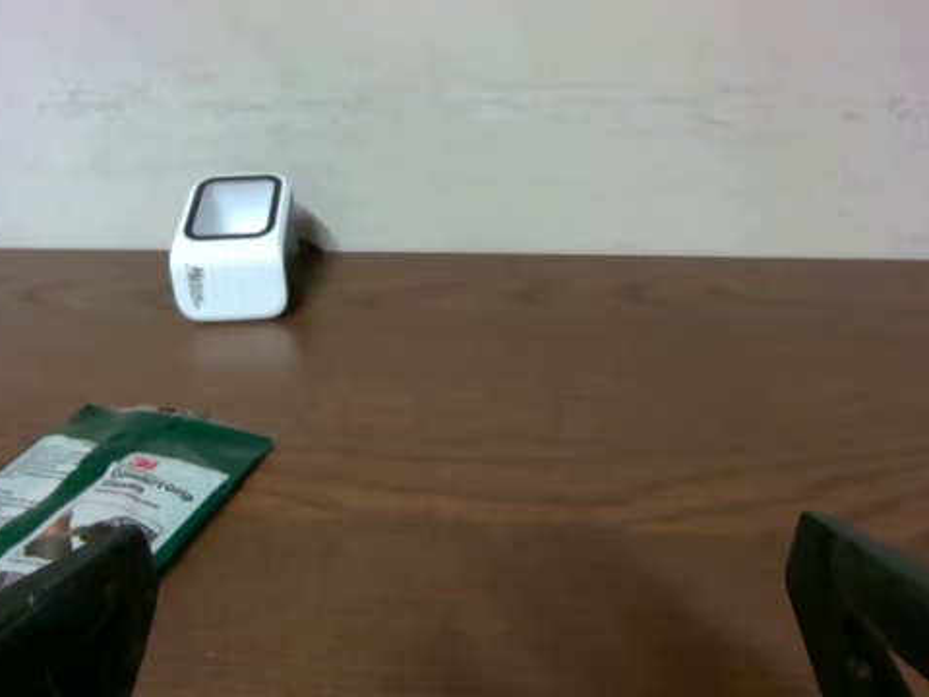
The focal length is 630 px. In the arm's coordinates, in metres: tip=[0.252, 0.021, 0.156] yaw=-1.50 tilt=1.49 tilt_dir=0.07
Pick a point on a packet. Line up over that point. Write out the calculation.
Packet: at (142, 467)
Spot straight below the gripper: below the image
Error right in the image ≈ -0.174 m
Error up in the image ≈ 0.190 m
Image right, in the arm's axes = (cos(yaw), sin(yaw)) = (cos(-1.50), sin(-1.50)) = (0.071, -0.997)
Image up, in the arm's axes = (-sin(yaw), cos(yaw)) = (0.997, 0.071)
Move = error right × image right + error up × image up = -0.174 × (0.071, -0.997) + 0.190 × (0.997, 0.071) = (0.177, 0.187) m
Goal = tip + move = (0.252, 0.021) + (0.177, 0.187) = (0.429, 0.208) m
Distance to move = √(0.177² + 0.187²) = 0.257 m
Lined up before moving (within 0.02 m)? 0.257 ≥ 0.02, so no
